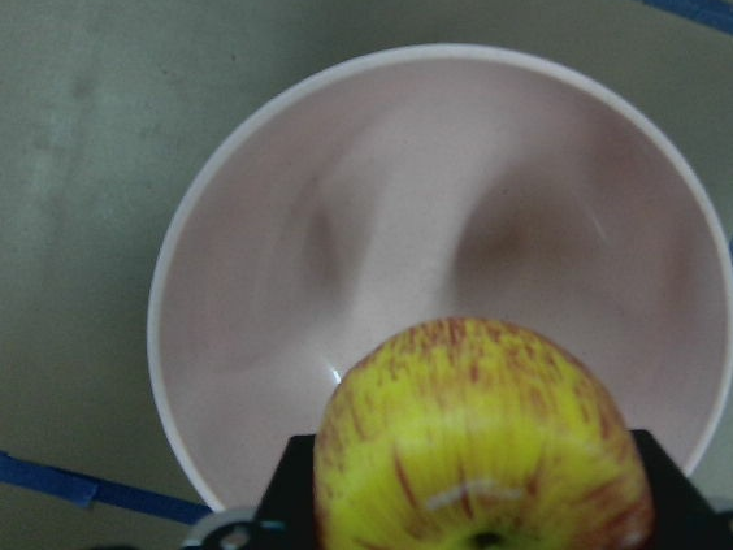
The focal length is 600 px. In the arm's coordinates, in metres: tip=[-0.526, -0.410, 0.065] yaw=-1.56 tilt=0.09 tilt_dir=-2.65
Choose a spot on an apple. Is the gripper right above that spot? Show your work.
Apple: at (469, 436)
Where the gripper would land: (445, 360)
Offset right in the image ≈ -0.003 m
Offset up in the image ≈ 0.025 m (measured parallel to the ground, though from here the point appears below the landing spot)
Image right, in the arm's axes = (cos(yaw), sin(yaw)) = (cos(-1.56), sin(-1.56)) = (0.011, -1.000)
Image up, in the arm's axes = (-sin(yaw), cos(yaw)) = (1.000, 0.011)
Move = offset right × image right + offset up × image up = -0.003 × (0.011, -1.000) + 0.025 × (1.000, 0.011) = (0.025, 0.003) m
Goal = tip + move = (-0.526, -0.410) + (0.025, 0.003) = (-0.501, -0.407) m
Length of the move = √(0.025² + 0.003²) = 0.025 m
Lined up (within 0.02 m)? 0.025 ≥ 0.02, so no
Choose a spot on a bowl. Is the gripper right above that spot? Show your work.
Bowl: at (423, 182)
Where the gripper would land: (445, 360)
Offset right in the image ≈ -0.007 m
Offset up in the image ≈ 0.067 m
Image right, in the arm's axes = (cos(yaw), sin(yaw)) = (cos(-1.56), sin(-1.56)) = (0.011, -1.000)
Image up, in the arm's axes = (-sin(yaw), cos(yaw)) = (1.000, 0.011)
Move = offset right × image right + offset up × image up = -0.007 × (0.011, -1.000) + 0.067 × (1.000, 0.011) = (0.067, 0.008) m
Goal = tip + move = (-0.526, -0.410) + (0.067, 0.008) = (-0.459, -0.402) m
Length of the move = √(0.067² + 0.008²) = 0.067 m
Lined up (within 0.02 m)? 0.067 ≥ 0.02, so no
